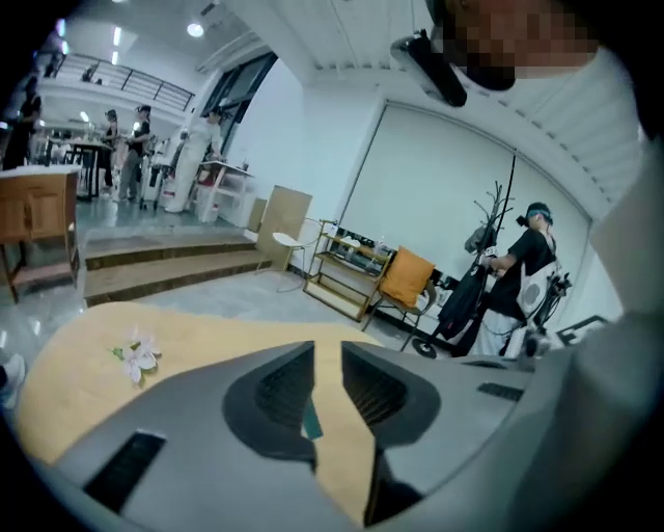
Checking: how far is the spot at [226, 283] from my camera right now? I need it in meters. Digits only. 1.248
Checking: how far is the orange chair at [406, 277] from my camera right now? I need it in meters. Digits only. 1.358
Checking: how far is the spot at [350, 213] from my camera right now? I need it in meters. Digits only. 1.835
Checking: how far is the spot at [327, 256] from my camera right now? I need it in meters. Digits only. 1.620
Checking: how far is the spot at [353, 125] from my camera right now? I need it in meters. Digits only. 1.464
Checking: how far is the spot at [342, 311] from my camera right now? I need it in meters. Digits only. 1.489
